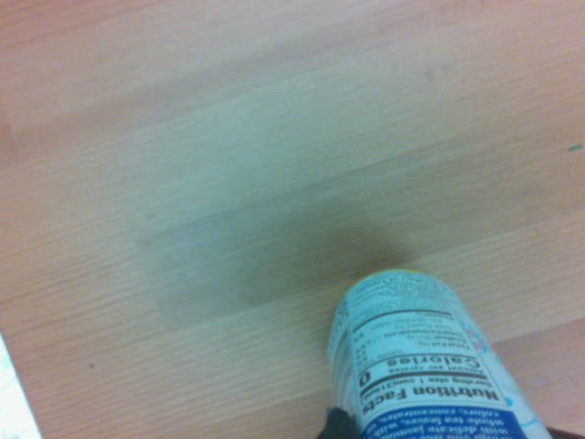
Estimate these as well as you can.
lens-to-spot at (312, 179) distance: 0.22m
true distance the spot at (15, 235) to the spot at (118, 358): 0.06m
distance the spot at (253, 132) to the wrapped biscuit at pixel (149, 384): no wrapped biscuit visible
